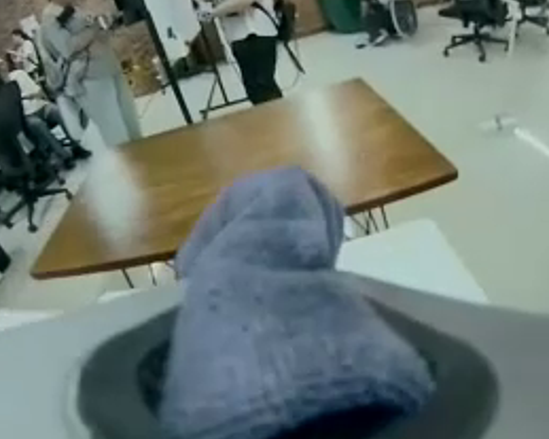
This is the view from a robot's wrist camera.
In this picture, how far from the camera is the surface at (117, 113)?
6.6 feet
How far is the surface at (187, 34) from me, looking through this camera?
5.3 feet
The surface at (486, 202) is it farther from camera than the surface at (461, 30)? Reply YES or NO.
NO
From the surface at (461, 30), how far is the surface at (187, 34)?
9.6 feet
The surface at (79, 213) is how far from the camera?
2.7 feet
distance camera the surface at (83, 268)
2.2 feet
